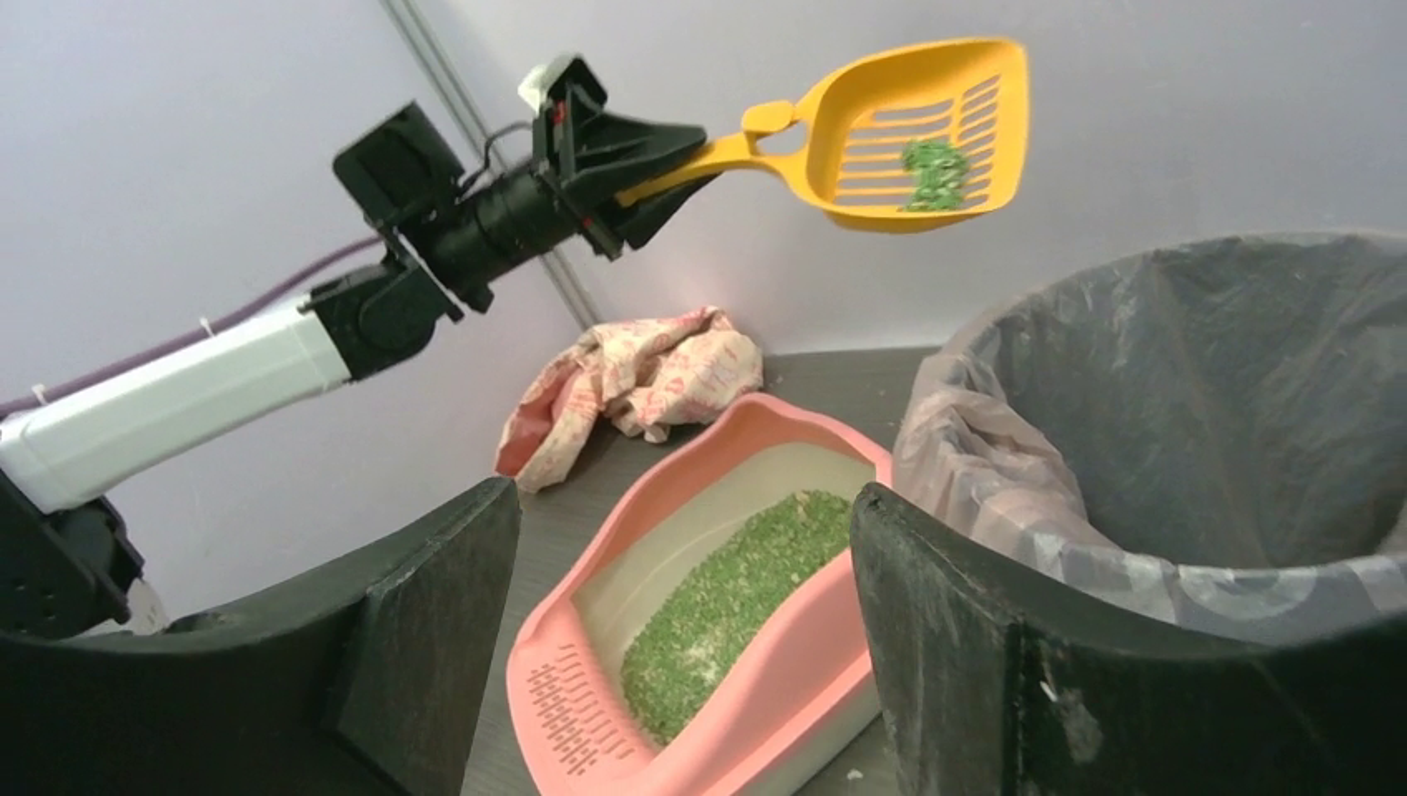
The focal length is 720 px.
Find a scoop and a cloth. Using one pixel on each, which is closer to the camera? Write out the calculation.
Scoop: at (939, 90), depth ~ 36.9 cm
Cloth: at (652, 373), depth ~ 97.9 cm
Comparison: 36.9 < 97.9
Closer: scoop
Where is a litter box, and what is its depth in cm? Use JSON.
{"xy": [793, 703], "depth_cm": 45.6}
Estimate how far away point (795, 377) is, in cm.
94.6
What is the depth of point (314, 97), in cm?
87.6
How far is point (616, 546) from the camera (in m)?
0.662
